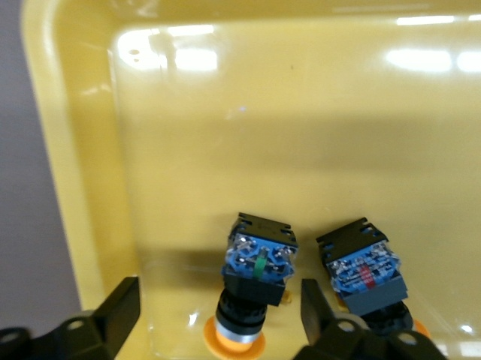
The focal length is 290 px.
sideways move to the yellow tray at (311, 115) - 48 mm to the right.
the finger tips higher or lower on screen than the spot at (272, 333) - Higher.
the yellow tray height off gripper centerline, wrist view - 95 mm up.
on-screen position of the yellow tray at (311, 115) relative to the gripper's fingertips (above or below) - Above.
